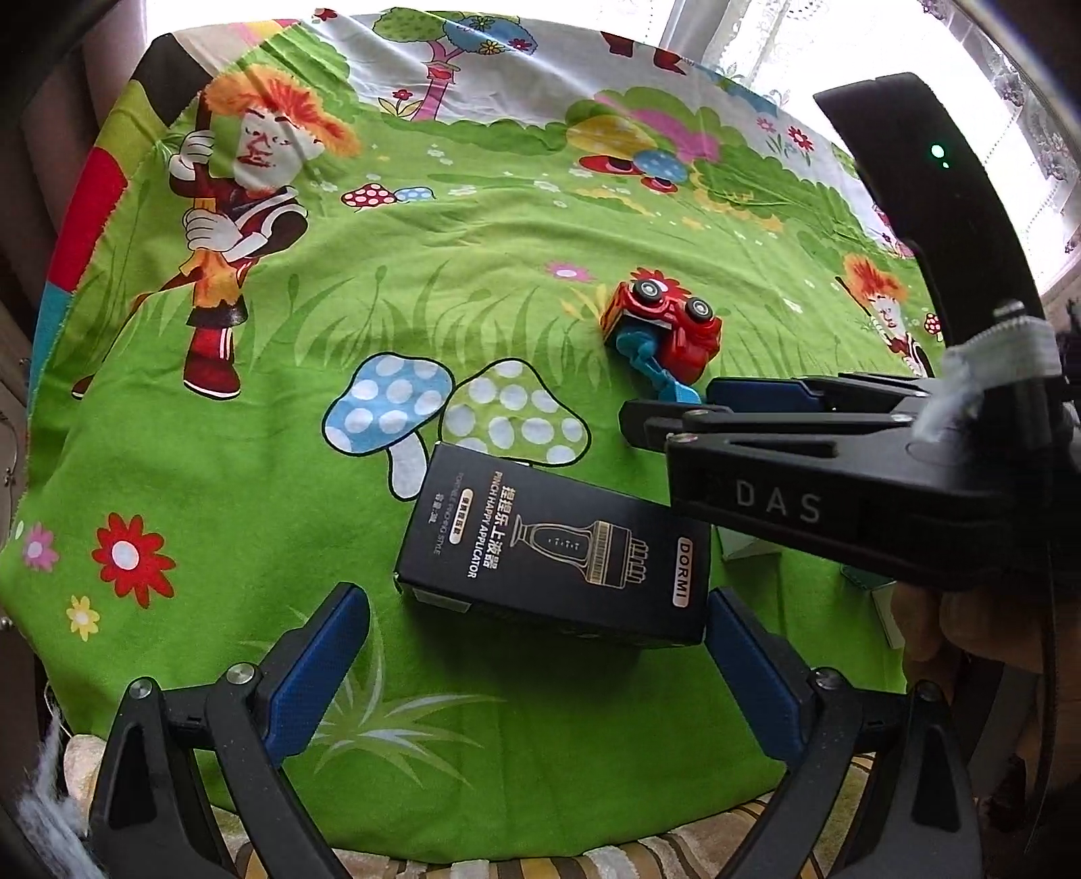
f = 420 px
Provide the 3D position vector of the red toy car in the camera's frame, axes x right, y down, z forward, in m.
(0.052, -0.073, 0.162)
